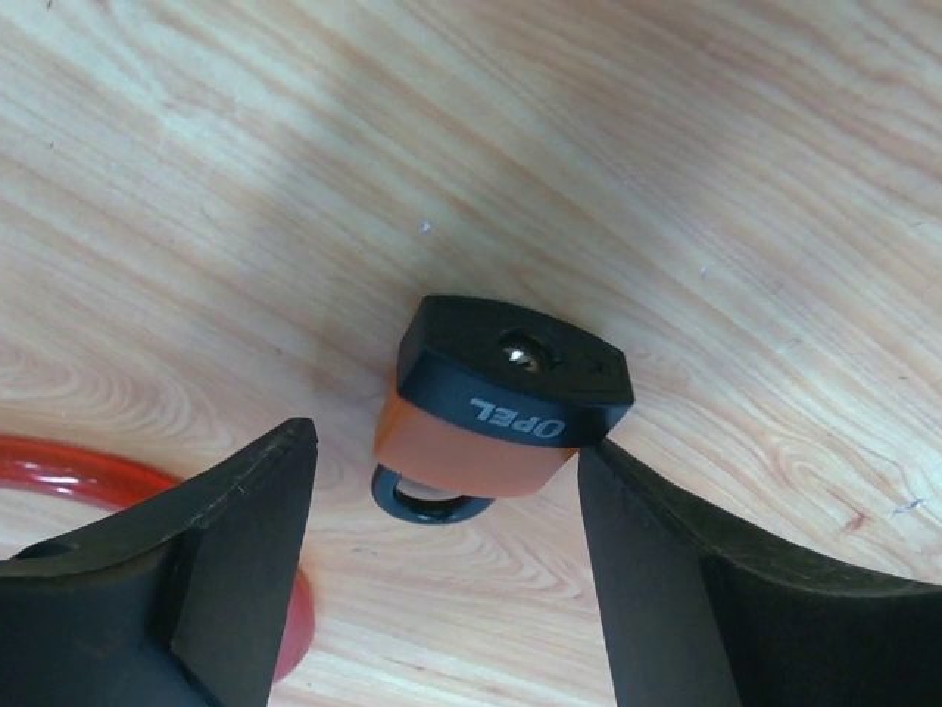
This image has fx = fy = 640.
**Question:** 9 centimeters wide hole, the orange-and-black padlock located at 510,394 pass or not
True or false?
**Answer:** true

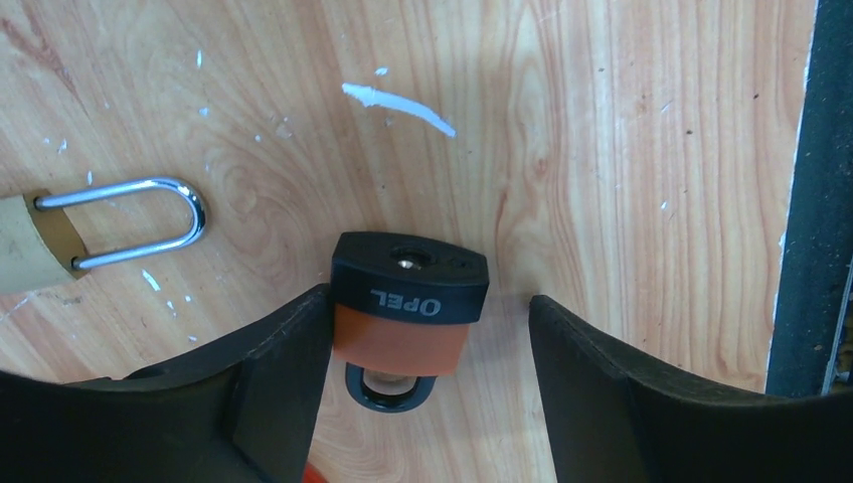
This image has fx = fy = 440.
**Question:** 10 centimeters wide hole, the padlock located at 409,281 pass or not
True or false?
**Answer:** true

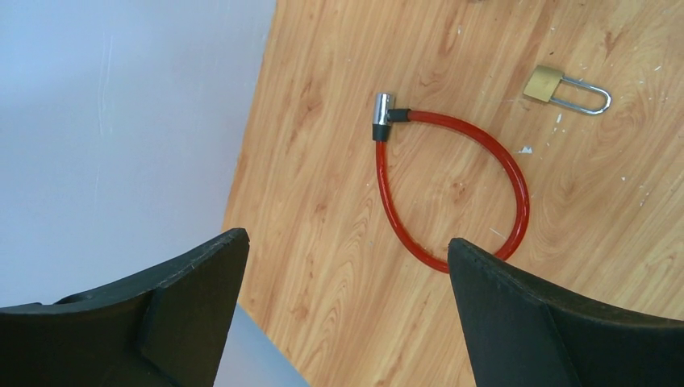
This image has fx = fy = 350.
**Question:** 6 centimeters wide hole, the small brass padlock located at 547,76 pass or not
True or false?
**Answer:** true

